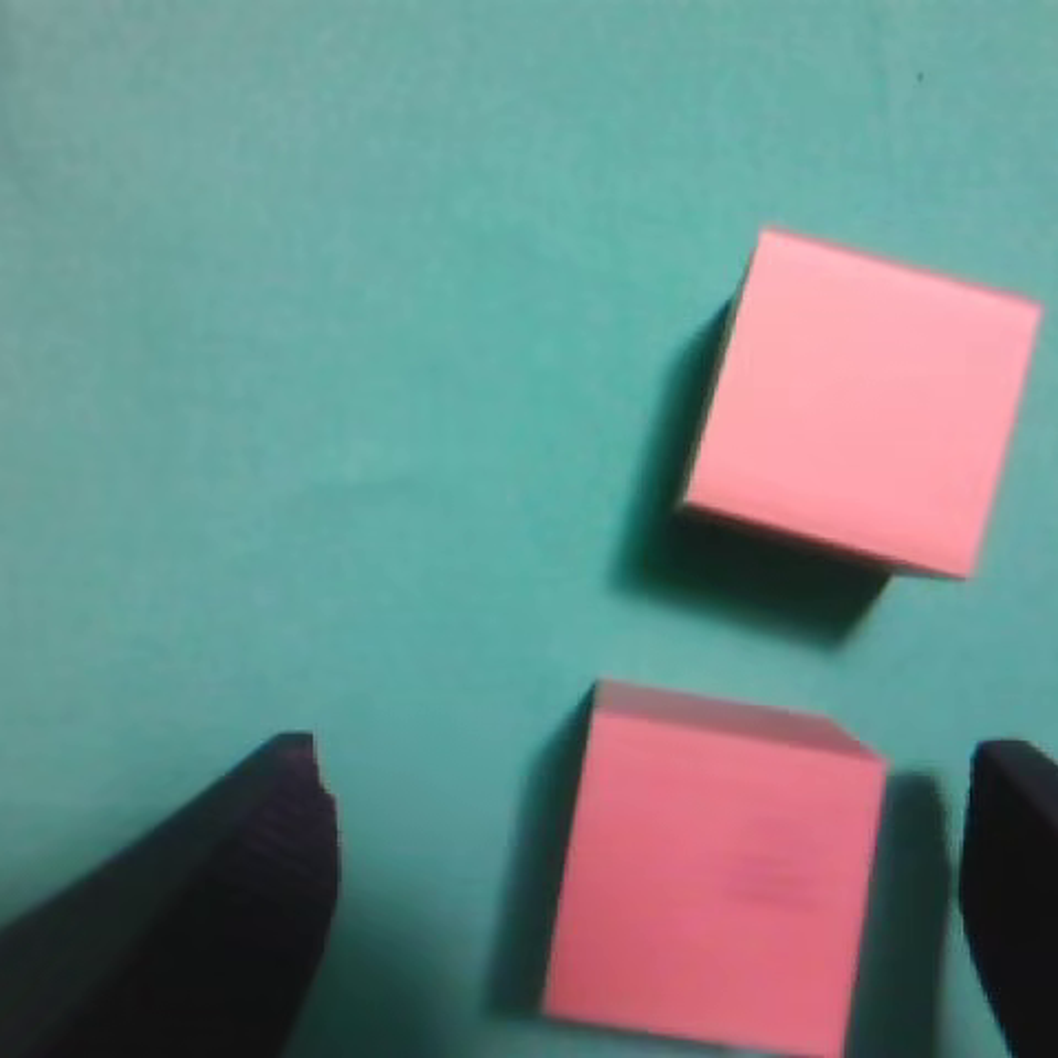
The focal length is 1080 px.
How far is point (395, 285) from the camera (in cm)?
14.1
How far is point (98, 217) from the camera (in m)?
0.141
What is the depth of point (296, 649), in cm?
13.7
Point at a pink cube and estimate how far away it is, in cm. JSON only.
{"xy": [708, 924], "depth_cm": 10.6}
